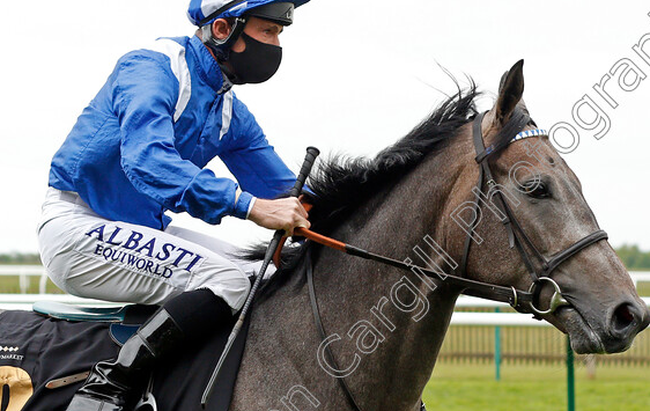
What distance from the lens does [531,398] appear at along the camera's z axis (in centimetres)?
2351

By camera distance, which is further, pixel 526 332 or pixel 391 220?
pixel 526 332

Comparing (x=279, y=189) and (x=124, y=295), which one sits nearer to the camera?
(x=124, y=295)

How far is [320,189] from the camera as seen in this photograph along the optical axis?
6.35 metres

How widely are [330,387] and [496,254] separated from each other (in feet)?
2.23

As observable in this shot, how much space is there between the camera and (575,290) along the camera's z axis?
527 centimetres

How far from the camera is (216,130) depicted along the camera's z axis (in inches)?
270

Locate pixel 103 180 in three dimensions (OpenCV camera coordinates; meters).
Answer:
(-0.76, -0.09, 6.43)

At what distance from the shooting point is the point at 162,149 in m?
5.81

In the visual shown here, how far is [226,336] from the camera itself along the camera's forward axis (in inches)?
234

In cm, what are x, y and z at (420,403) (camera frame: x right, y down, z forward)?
(32, 66, 624)

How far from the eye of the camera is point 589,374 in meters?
28.5

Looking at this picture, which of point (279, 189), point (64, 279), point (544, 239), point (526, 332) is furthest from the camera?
point (526, 332)

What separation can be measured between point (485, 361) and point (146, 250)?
2552cm

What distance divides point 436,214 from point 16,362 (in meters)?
1.49

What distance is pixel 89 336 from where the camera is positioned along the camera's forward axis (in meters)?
6.23

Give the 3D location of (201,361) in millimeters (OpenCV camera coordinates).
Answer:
(-387, 491, 5850)

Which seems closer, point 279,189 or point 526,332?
point 279,189

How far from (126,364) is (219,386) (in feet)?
0.95

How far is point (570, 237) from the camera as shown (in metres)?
5.34

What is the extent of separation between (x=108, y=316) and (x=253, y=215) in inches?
36.8

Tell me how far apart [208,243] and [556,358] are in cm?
2384

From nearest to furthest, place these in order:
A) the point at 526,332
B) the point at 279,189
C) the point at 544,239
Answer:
the point at 544,239 → the point at 279,189 → the point at 526,332
